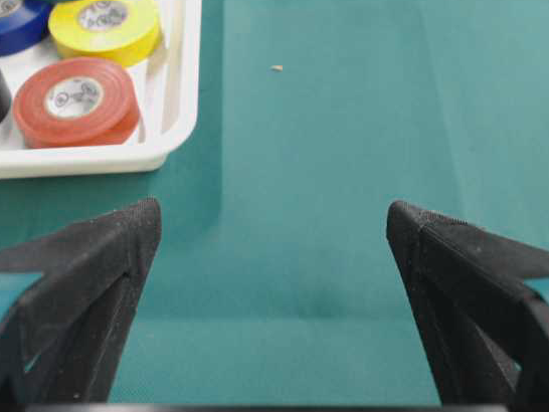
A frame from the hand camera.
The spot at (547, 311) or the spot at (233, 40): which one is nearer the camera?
the spot at (547, 311)
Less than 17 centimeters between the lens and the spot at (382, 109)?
no
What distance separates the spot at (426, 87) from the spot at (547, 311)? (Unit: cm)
roughly 34.4 centimeters
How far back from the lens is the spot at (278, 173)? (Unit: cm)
roughly 37.7 centimeters
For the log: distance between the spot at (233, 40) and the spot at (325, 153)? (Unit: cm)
roughly 12.4 centimeters
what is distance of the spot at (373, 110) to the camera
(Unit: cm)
roughly 40.8 centimeters
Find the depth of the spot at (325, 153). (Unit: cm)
roughly 38.7 centimeters
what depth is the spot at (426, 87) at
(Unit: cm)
roughly 42.0 centimeters
